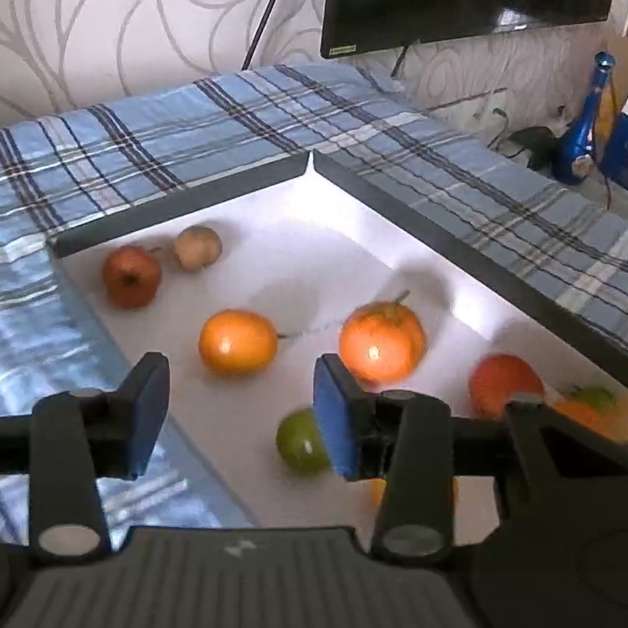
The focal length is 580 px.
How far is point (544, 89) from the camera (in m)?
1.240
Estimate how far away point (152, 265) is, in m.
0.289
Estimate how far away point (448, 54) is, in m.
0.934
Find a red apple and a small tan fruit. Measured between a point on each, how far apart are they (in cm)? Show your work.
Red apple: pixel (128, 271), depth: about 28.4 cm
Small tan fruit: pixel (198, 247), depth: about 31.0 cm
Gap across the image: about 3.5 cm
Depth gap = 31.0 - 28.4 = 2.6 cm
Distance = sqrt(gap across the image^2 + depth gap^2) = sqrt(3.5^2 + 2.6^2) = 4.4 cm
